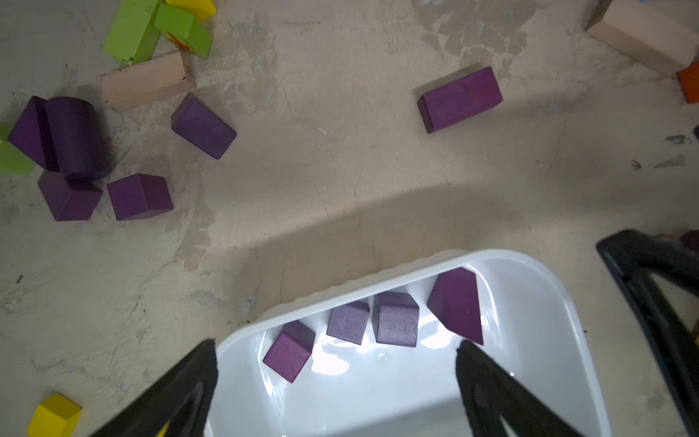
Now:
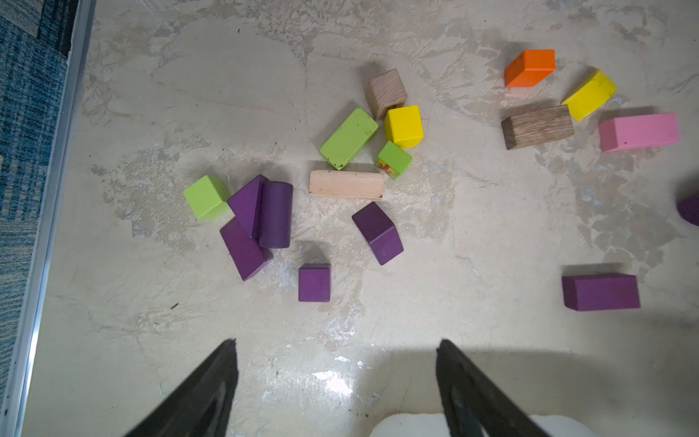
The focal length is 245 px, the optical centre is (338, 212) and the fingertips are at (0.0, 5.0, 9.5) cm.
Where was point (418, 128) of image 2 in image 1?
out of view
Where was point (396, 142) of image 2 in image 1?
[171, 3]
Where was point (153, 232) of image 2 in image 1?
out of view
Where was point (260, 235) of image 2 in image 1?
[59, 166]
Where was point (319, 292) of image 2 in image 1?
[133, 202]
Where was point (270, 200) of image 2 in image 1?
[57, 123]
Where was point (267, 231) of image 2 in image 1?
[64, 158]
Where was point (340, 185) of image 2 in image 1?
[136, 82]
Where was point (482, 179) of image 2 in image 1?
[302, 22]
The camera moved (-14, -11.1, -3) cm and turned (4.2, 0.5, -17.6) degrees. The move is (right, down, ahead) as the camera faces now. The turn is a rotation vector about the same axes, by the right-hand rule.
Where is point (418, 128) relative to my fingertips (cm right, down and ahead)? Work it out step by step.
Match in image 1: out of view, so can't triangulate
Depth ≈ 23.2 cm
Right of the camera ≈ 7.7 cm
Down from the camera ≈ -7.4 cm
From the fingertips = (right, down, depth) − fingertips = (7.7, -7.4, 23.2) − (0.0, 5.0, 9.5) = (7.7, -12.4, 13.7) cm
Between the fingers? no
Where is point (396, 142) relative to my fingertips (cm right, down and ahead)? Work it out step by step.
Match in image 1: (171, 3)
Lens distortion: small
Without the rotation = (171, 3) rotated by (-4.2, -0.5, 17.6) degrees = (243, -6)
Disparity in x = 243 − 396 = -153 px
Pixels from centre = 243 − 338 = -95 px
Depth = (focal length × move right − pixels from centre × move ahead) ÷ disparity = (245 × (-14) − (-95) × (-3)) ÷ (-153) = (-3430 − 285) ÷ (-153) = -3715 ÷ (-153) = 24.3 cm
Right of the camera ≈ 5.8 cm
Down from the camera ≈ -6.5 cm
From the fingertips = (right, down, depth) − fingertips = (5.8, -6.5, 24.3) − (0.0, 5.0, 9.5) = (5.8, -11.5, 14.8) cm
Between the fingers? no
